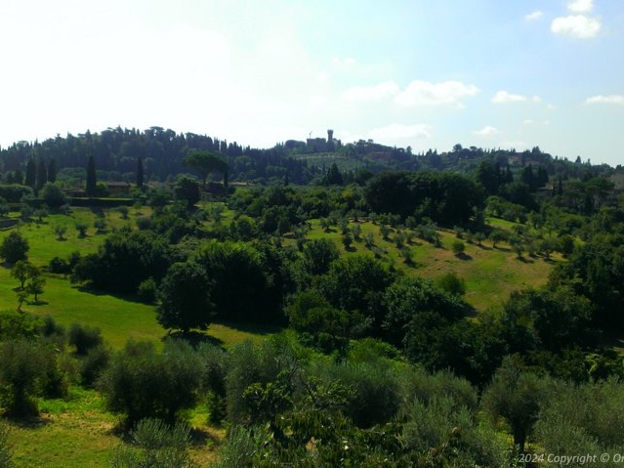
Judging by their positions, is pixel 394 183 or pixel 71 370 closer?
pixel 71 370

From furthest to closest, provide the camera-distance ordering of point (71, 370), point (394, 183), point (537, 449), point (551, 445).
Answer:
1. point (394, 183)
2. point (71, 370)
3. point (537, 449)
4. point (551, 445)

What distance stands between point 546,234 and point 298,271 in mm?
36673

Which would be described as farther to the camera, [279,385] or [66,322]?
[66,322]

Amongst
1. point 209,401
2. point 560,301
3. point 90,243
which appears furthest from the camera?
point 90,243

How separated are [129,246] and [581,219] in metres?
63.1

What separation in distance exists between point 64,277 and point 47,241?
12496 millimetres

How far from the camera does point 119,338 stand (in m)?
35.6

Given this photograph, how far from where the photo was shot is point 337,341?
122 ft

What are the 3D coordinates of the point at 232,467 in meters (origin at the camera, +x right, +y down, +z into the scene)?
(-1.32, 3.89, 8.69)

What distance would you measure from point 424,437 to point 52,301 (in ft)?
131

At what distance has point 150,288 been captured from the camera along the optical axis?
161 ft

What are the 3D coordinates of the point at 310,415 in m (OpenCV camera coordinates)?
(-0.03, 2.80, 8.03)

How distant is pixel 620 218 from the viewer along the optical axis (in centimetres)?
7799

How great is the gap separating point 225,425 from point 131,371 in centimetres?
373

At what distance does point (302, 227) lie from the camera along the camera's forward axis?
69374 millimetres

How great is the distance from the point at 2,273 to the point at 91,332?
26.2 m

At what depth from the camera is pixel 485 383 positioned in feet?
90.9

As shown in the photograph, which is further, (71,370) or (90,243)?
(90,243)

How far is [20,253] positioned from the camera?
180ft

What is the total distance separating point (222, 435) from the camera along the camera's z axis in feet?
60.8

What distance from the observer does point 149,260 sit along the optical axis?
177 ft

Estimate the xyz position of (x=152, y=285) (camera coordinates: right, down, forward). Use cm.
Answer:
(-1503, 489, 4923)
